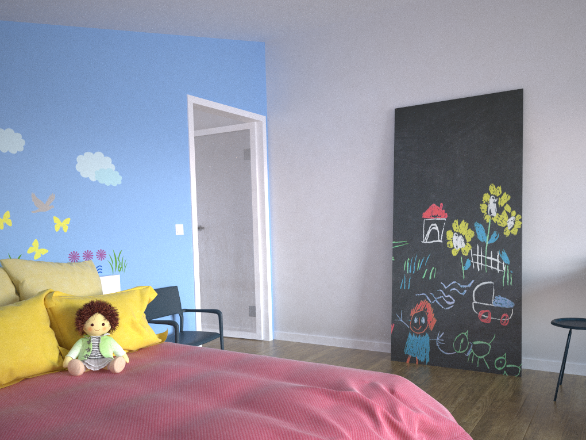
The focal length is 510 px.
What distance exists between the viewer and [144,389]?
1997 mm

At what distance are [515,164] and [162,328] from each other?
2794mm

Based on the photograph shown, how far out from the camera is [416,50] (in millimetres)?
4105

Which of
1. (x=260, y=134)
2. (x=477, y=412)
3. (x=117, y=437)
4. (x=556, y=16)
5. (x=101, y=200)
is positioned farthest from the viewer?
(x=260, y=134)

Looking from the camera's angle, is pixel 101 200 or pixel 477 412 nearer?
pixel 477 412

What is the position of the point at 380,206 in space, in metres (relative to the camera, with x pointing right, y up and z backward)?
(0.73, 0.11, -4.28)

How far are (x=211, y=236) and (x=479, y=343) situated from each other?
272cm

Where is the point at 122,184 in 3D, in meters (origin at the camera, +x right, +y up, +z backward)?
(-1.15, 0.24, -3.44)

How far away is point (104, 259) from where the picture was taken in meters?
3.30

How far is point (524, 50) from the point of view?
3.68 meters

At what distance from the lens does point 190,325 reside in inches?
155

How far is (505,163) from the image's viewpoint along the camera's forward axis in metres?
3.66

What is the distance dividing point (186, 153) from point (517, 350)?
282 centimetres

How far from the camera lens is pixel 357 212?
4391 mm

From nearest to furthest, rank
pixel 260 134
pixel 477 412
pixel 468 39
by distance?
pixel 477 412, pixel 468 39, pixel 260 134

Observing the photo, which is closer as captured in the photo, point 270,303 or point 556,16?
point 556,16

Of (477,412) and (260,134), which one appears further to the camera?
(260,134)

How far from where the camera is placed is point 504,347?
354 cm

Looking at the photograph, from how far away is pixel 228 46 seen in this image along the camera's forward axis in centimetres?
445

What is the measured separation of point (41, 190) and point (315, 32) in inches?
109

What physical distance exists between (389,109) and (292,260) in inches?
62.8

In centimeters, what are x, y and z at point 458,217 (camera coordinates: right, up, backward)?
(123, 2, -381)

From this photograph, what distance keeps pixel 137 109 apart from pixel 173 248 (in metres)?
1.02
